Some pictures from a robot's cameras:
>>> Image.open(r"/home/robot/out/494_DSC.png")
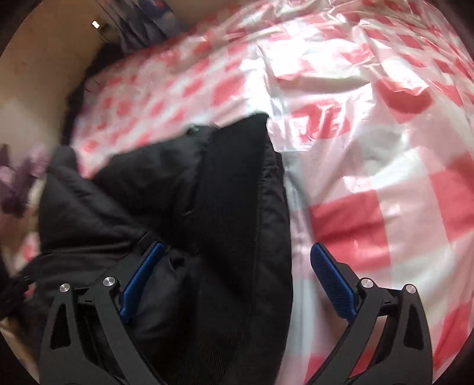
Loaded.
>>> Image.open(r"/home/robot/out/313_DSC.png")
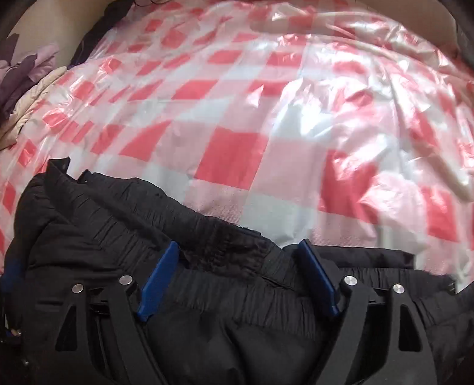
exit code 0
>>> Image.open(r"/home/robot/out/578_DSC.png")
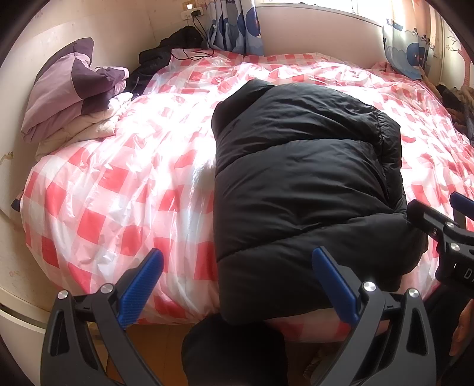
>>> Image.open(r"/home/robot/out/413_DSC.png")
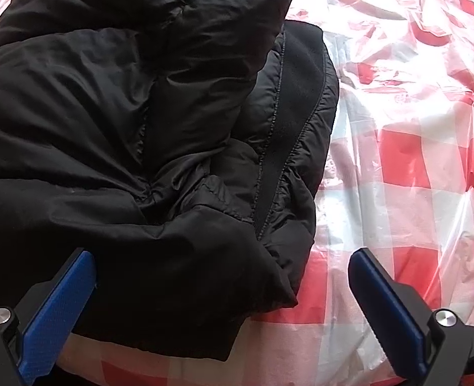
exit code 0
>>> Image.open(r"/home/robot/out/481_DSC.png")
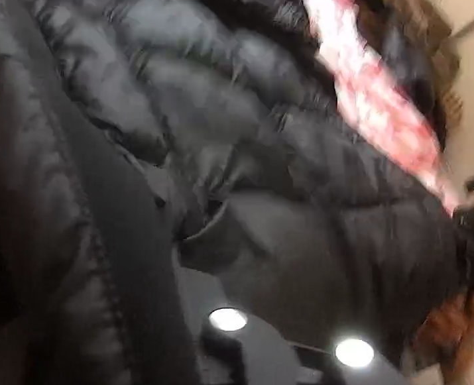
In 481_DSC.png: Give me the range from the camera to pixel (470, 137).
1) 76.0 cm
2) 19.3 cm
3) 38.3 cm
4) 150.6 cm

4

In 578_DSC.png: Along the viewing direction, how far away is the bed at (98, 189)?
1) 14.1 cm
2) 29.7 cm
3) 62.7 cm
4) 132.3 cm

2

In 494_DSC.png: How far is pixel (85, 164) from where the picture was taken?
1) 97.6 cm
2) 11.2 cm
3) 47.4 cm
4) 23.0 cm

3

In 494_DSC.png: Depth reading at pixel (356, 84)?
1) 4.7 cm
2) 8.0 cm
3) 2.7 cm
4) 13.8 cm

4

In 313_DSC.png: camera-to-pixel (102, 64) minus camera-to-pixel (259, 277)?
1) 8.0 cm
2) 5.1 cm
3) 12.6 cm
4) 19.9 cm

4

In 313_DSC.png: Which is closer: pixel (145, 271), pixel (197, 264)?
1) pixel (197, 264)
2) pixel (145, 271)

2

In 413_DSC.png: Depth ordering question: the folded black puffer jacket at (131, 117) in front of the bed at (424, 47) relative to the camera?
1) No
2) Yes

2

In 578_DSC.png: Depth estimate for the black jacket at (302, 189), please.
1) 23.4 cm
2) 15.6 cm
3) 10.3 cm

2

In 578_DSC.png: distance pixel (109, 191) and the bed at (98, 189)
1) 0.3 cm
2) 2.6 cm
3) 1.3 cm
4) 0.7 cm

2

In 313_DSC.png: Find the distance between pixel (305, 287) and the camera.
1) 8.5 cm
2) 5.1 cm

1

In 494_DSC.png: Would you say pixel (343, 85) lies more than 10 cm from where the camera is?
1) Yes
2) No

1

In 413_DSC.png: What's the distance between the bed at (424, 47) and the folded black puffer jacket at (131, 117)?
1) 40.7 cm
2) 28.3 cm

1

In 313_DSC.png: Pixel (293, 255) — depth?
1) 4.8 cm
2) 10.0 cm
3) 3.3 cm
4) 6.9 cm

2

